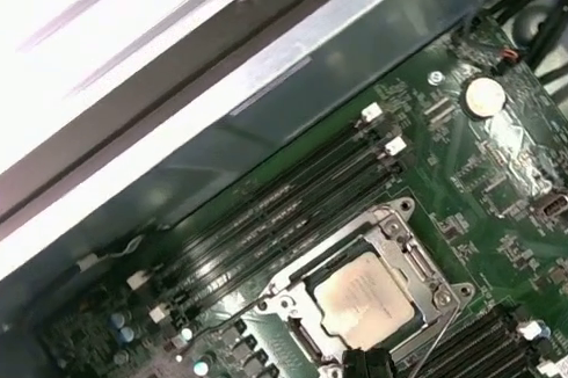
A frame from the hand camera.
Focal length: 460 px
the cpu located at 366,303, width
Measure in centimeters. 4.4
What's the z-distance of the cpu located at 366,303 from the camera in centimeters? 23.9
